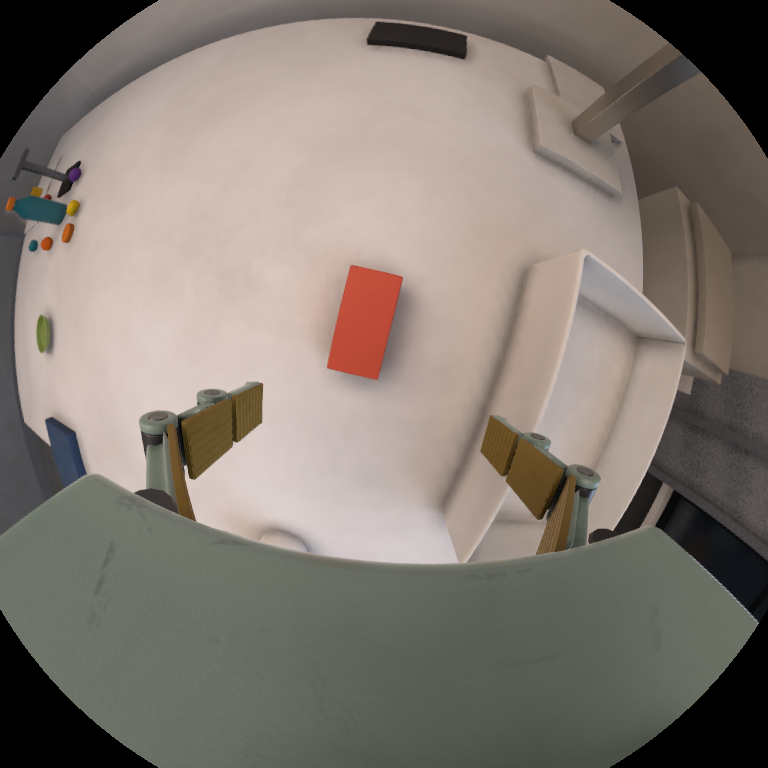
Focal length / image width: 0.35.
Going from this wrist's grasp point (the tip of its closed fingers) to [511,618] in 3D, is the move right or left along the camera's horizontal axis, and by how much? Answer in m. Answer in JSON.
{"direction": "right", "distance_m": 0.020}

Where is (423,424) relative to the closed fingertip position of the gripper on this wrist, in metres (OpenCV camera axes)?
(0.063, 0.031, 0.180)

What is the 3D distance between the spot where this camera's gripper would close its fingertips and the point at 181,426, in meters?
0.132

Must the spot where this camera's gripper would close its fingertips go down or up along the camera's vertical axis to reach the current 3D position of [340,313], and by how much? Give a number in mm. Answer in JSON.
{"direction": "up", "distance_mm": 104}

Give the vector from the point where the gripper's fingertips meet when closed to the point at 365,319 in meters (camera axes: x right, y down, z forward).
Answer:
(-0.014, -0.098, 0.088)

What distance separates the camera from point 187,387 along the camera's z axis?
0.356 m

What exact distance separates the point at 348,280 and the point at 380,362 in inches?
3.86

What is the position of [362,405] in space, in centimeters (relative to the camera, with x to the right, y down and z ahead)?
(-3.0, 3.0, 36.9)

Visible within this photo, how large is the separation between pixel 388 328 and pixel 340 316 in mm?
54

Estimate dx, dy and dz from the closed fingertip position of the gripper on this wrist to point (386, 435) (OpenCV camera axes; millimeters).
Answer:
(10, 47, 182)

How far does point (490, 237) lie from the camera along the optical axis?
0.323 m

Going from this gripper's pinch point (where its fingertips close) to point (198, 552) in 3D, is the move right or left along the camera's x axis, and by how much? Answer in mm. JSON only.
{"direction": "left", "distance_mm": 15}

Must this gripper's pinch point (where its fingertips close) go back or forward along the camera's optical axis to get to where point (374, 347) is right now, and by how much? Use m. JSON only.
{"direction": "forward", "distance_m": 0.095}

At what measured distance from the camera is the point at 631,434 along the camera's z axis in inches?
12.87

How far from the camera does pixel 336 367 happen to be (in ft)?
0.974

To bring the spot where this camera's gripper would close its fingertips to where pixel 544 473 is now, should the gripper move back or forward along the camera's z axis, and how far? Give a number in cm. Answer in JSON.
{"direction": "back", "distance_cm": 7.7}

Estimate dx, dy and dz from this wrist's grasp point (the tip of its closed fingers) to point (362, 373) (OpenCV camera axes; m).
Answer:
(-0.018, -0.039, 0.101)

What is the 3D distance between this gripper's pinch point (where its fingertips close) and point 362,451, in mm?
201

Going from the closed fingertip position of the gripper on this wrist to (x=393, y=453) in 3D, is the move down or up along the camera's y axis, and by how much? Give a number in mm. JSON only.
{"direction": "down", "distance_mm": 75}

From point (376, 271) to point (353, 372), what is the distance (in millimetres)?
115
